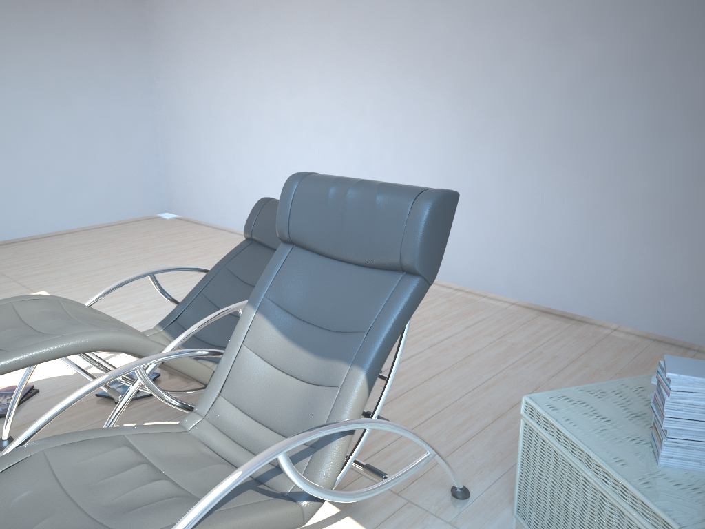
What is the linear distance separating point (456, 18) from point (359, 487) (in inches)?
132

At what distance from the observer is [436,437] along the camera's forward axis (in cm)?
286

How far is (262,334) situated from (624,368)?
230 centimetres

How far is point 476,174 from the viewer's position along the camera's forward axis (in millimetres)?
4555

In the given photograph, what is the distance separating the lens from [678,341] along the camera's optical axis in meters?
3.82

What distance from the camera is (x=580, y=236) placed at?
4106 millimetres

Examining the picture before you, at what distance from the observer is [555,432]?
2.04 meters

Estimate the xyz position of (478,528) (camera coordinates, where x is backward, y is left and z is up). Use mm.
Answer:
(-2271, -467, -982)

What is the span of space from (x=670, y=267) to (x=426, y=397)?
1.79 m

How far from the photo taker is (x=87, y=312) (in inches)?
108

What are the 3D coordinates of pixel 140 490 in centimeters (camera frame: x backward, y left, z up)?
(-171, 59, -64)

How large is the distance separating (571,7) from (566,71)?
0.38m

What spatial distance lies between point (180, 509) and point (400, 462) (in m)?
1.27

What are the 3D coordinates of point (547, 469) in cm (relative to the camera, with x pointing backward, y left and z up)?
(-210, -67, -70)

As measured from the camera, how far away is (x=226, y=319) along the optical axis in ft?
10.2

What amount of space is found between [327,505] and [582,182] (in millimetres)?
2720

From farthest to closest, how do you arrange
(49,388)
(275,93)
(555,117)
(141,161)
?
(141,161) > (275,93) > (555,117) > (49,388)

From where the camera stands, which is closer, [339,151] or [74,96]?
[339,151]

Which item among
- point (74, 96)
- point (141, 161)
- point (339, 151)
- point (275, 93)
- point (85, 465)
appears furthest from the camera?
point (141, 161)

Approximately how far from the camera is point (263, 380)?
2206mm

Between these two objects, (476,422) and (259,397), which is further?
(476,422)

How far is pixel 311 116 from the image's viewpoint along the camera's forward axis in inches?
221

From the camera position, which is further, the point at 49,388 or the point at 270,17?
the point at 270,17
